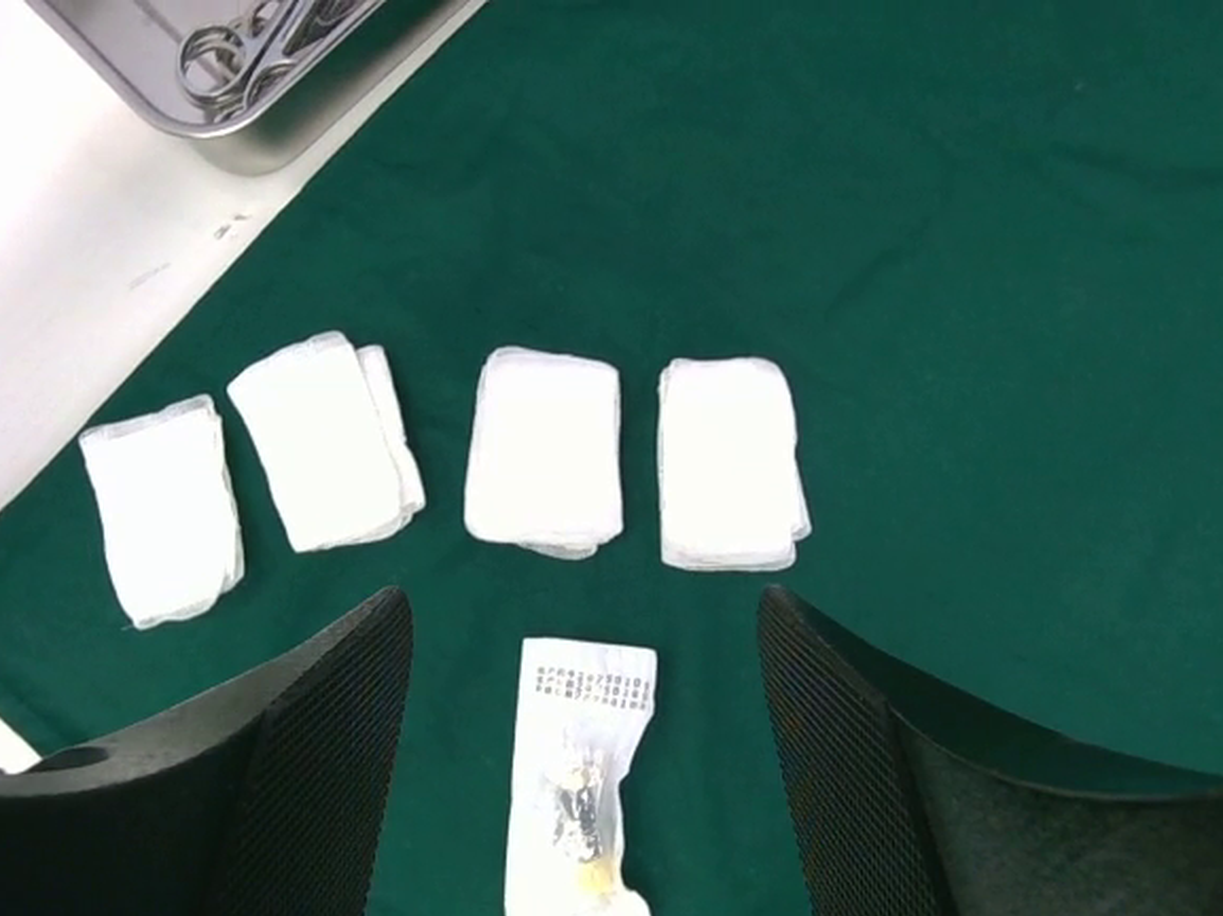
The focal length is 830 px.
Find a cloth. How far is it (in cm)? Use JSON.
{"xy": [155, 465], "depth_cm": 29.6}
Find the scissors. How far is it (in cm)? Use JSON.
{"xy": [229, 62], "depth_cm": 32.1}
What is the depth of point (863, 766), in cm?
9.6
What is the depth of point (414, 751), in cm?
29.5
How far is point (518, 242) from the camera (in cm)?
31.5
